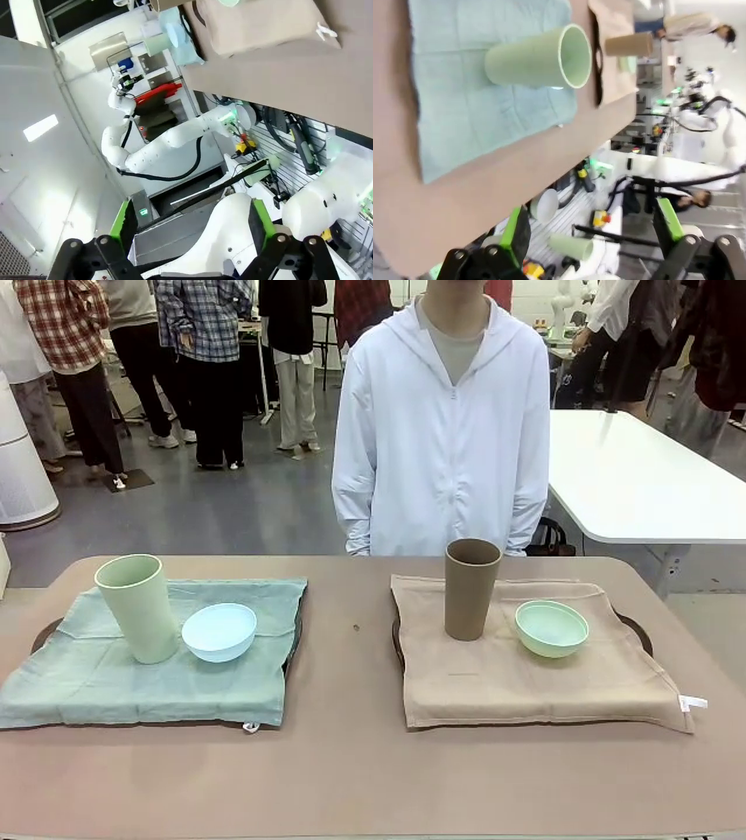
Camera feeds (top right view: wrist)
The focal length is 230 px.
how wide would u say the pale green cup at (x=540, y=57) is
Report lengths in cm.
Just about 7.1 cm.

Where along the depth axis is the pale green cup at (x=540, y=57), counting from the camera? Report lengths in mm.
About 287 mm.

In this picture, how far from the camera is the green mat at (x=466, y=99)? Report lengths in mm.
335 mm, roughly.

